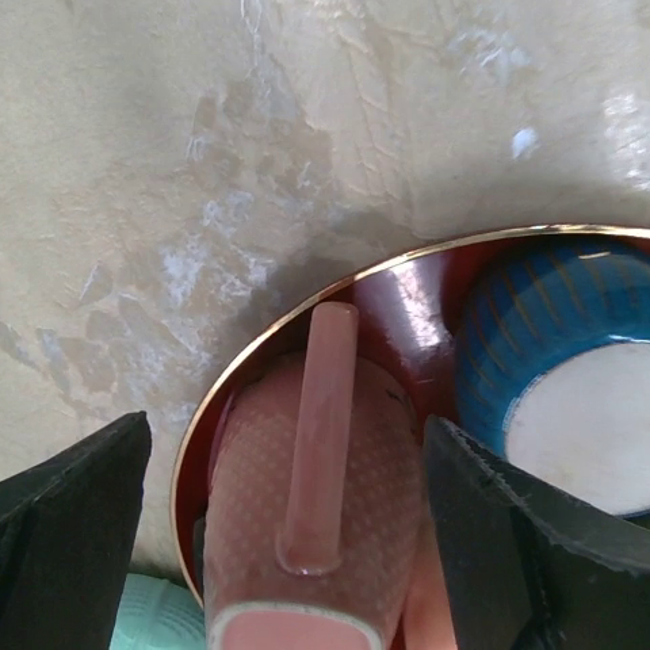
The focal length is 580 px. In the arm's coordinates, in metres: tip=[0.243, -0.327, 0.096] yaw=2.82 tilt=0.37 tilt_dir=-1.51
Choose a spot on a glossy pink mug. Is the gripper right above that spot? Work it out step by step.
Glossy pink mug: pixel (314, 513)
Where the gripper would land: (298, 383)
Error right in the image ≈ 0.009 m
Error up in the image ≈ -0.022 m
Image right, in the arm's axes = (cos(yaw), sin(yaw)) = (cos(2.82), sin(2.82)) = (-0.949, 0.316)
Image up, in the arm's axes = (-sin(yaw), cos(yaw)) = (-0.316, -0.949)
Move = error right * image right + error up * image up = 0.009 * (-0.949, 0.316) + (-0.022) * (-0.316, -0.949) = (-0.002, 0.024) m
Target = tip + move = (0.243, -0.327) + (-0.002, 0.024) = (0.241, -0.303) m
Length of the move = sqrt((-0.002)^2 + 0.024^2) = 0.024 m
Lined up (within 0.02 m)? 0.024 >= 0.02, so no
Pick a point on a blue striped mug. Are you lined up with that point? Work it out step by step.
Blue striped mug: pixel (605, 355)
Where the gripper would land: (298, 383)
Error right in the image ≈ 0.082 m
Error up in the image ≈ 0.015 m
Image right, in the arm's axes = (cos(yaw), sin(yaw)) = (cos(2.82), sin(2.82)) = (-0.949, 0.316)
Image up, in the arm's axes = (-sin(yaw), cos(yaw)) = (-0.316, -0.949)
Move = error right * image right + error up * image up = 0.082 * (-0.949, 0.316) + 0.015 * (-0.316, -0.949) = (-0.083, 0.012) m
Target = tip + move = (0.243, -0.327) + (-0.083, 0.012) = (0.160, -0.315) m
Length of the move = sqrt((-0.083)^2 + 0.012^2) = 0.084 m
Lined up (within 0.02 m)? 0.084 >= 0.02, so no
